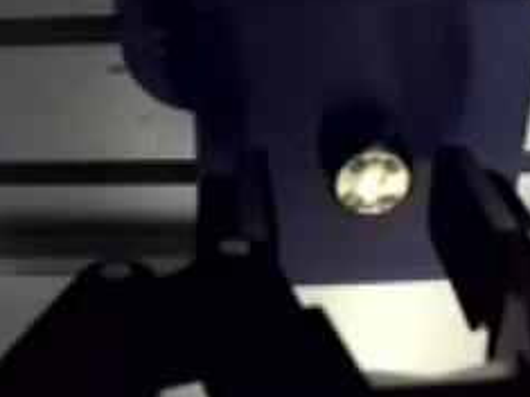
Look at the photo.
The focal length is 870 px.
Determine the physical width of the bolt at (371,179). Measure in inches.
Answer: 0.6
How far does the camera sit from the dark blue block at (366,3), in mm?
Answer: 169
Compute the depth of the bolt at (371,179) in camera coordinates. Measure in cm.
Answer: 17.8
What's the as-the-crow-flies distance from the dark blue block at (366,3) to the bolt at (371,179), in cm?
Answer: 3.7
